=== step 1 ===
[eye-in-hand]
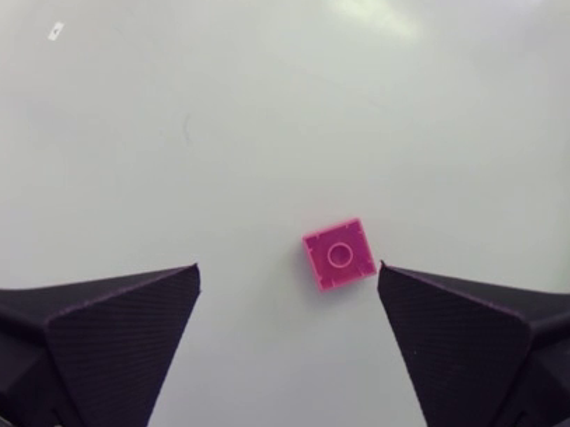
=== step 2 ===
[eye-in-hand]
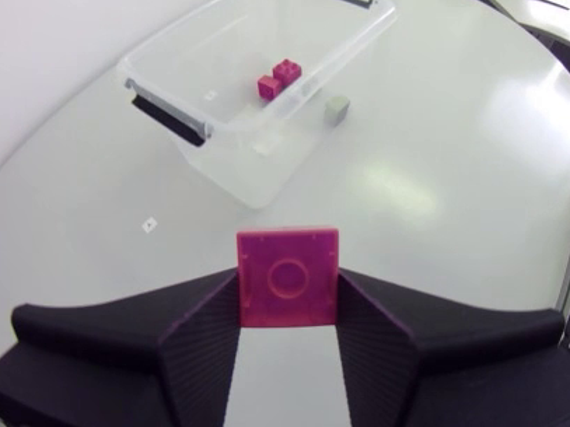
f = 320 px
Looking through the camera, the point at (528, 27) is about 0.63 m away.
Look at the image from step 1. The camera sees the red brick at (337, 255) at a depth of 0.17 m.
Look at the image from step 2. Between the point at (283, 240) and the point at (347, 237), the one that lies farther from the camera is the point at (347, 237).
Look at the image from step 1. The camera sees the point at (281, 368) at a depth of 0.19 m.
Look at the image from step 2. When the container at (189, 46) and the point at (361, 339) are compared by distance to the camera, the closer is the point at (361, 339).
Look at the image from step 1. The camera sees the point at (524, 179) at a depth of 0.17 m.
